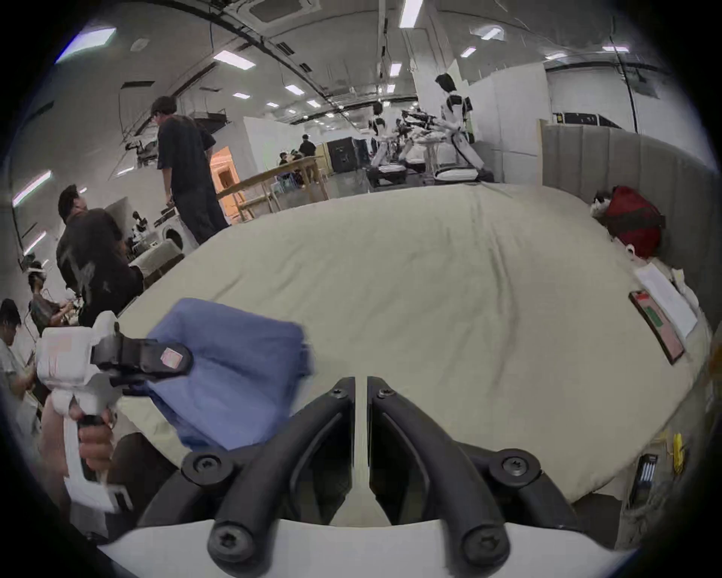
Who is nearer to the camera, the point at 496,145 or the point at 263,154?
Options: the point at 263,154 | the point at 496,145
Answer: the point at 496,145
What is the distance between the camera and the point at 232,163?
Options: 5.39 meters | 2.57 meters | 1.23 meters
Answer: 5.39 meters
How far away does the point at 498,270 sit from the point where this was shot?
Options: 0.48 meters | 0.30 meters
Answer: 0.30 meters
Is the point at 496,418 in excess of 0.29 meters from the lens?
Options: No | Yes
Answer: No
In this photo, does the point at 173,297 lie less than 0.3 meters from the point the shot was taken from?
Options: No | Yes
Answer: No
